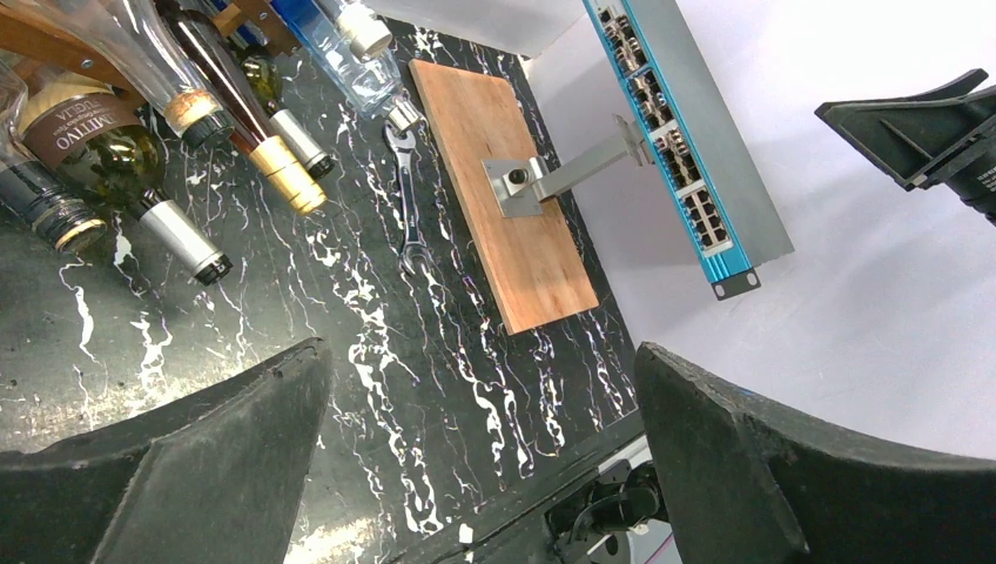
(1) Is the pixel column number of the wine bottle at (88,138) higher than that of the image's centre column?
Solution: No.
(2) Stitching this image onto the right end of a panorama, would the dark bottle at (261,71) sit nearer the stitch line than the far edge?
Solution: Yes.
(3) If the dark-labelled bottle at (39,199) slid steadily rightward across the picture while the dark bottle at (261,71) stayed put, would their side-to-side gap shrink at first?
Solution: Yes.
(4) Scanning the image from left to right, would you reach the wine bottle at (88,138) before or after the gripper?
Solution: Before.
(5) Which half of the photo should I crop off to keep the dark-labelled bottle at (39,199), left or right?
Solution: Right.
(6) Would the lens need a longer focus distance for the dark-labelled bottle at (39,199) than for the dark bottle at (261,71)?
Solution: No.
